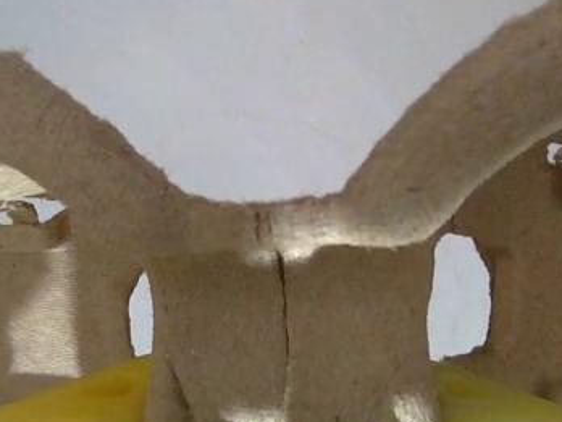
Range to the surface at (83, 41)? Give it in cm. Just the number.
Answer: 35.1
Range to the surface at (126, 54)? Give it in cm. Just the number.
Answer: 34.9
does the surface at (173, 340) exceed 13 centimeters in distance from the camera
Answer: no
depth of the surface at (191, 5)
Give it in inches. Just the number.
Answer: 13.8
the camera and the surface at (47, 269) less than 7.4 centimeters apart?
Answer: no
